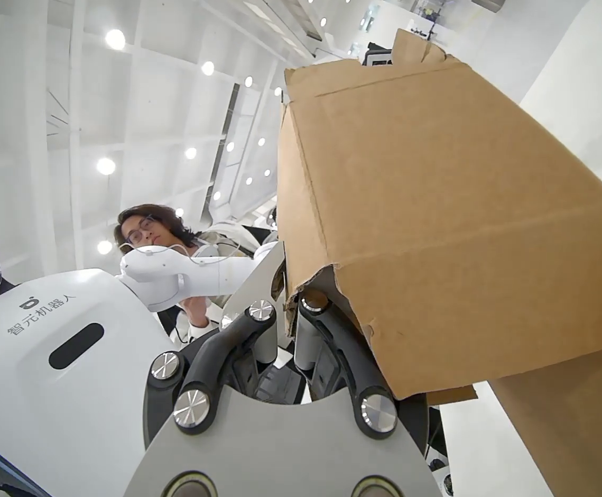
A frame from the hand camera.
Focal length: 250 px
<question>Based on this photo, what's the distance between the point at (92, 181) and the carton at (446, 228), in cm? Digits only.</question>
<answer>378.6</answer>
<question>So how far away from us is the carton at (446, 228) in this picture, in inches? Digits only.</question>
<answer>2.8</answer>
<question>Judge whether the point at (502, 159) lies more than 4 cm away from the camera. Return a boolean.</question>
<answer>true</answer>
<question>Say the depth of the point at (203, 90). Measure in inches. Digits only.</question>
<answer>140.8</answer>
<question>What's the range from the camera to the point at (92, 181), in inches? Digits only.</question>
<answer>111.5</answer>
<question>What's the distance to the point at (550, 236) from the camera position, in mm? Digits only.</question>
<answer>66</answer>
